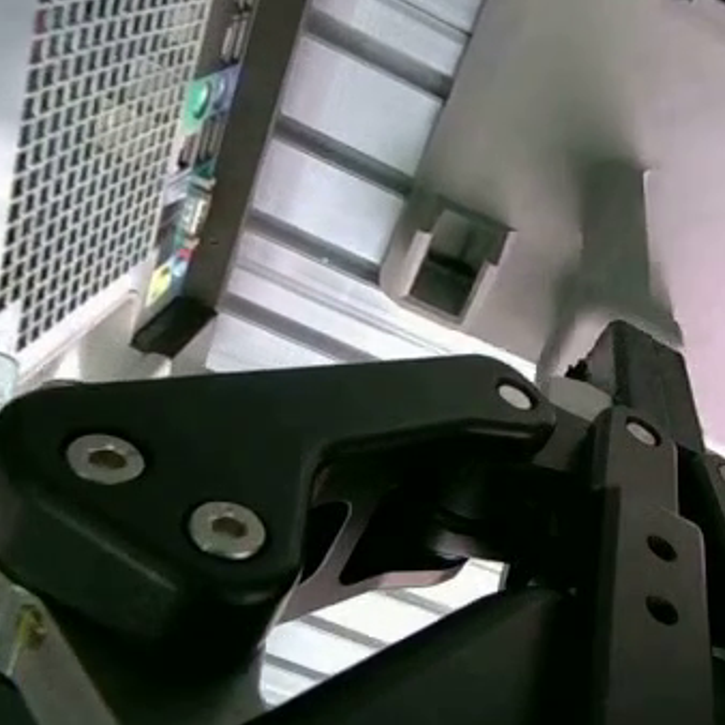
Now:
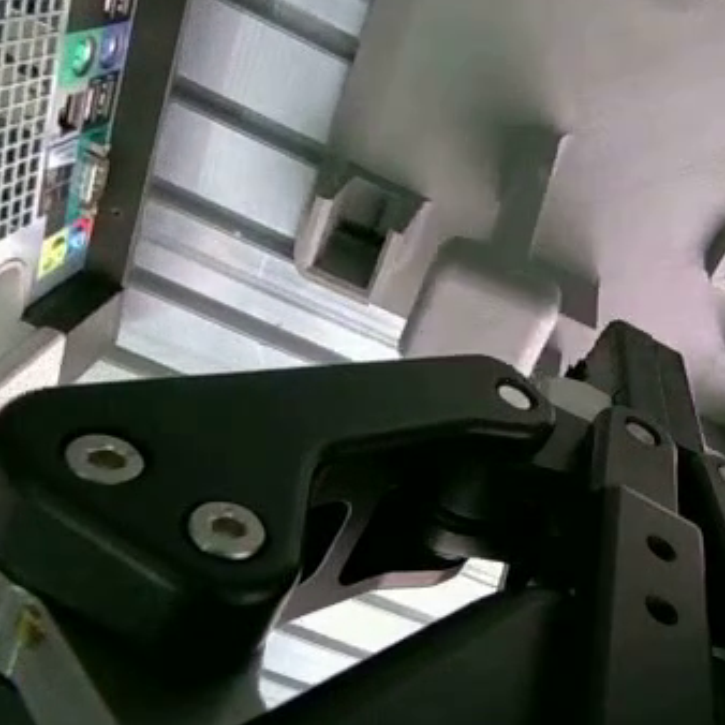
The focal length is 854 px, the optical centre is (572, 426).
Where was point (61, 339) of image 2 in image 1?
[167, 365]
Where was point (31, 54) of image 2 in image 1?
[164, 102]
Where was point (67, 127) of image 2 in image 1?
[183, 166]
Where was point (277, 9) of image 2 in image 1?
[376, 51]
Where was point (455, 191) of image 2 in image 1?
[539, 222]
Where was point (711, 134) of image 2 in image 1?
out of view
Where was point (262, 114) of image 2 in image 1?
[358, 150]
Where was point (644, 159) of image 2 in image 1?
[721, 193]
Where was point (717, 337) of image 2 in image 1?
out of view
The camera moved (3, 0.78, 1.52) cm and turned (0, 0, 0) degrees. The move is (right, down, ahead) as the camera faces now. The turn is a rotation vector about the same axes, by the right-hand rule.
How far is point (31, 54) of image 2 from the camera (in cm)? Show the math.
Same point in image 1: (164, 102)
Lens distortion: too large to triangulate
Estimated depth: about 22.8 cm
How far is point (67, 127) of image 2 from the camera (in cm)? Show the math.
Same point in image 1: (183, 166)
Lens distortion: too large to triangulate
Estimated depth: about 26.2 cm
